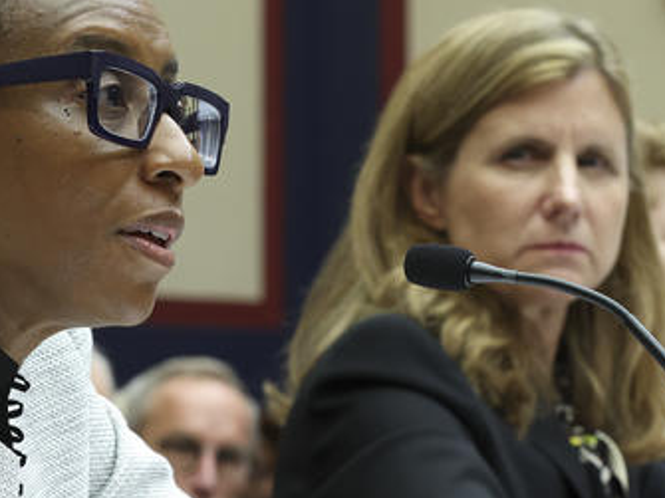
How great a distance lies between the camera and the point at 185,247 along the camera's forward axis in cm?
1109

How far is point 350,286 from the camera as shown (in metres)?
5.96

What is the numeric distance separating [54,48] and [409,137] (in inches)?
95.3

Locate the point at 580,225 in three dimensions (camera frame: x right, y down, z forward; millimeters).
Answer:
(333, -32, 5814)

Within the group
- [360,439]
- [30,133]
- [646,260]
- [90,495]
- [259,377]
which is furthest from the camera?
[259,377]

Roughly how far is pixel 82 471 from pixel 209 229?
718 cm

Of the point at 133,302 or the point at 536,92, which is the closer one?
the point at 133,302

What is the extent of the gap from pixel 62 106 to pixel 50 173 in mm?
58

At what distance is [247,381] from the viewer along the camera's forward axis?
11292mm

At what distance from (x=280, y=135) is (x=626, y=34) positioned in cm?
98

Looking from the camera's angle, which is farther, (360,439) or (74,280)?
(360,439)

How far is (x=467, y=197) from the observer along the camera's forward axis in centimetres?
587

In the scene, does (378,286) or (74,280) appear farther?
(378,286)

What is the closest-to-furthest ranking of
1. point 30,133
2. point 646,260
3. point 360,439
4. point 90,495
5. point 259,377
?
point 30,133
point 90,495
point 360,439
point 646,260
point 259,377

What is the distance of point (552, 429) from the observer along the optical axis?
5798mm

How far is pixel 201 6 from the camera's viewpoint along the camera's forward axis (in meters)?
11.2

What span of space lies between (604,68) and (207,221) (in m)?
5.23

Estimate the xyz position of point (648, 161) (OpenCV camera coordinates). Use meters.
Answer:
(0.63, -0.18, 8.69)

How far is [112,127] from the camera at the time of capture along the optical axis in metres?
3.66

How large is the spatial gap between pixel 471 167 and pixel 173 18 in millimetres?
5243

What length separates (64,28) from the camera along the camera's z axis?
12.1 ft

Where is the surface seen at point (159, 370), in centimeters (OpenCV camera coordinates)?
(-40, 28, 1014)

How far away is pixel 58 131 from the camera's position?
363 cm
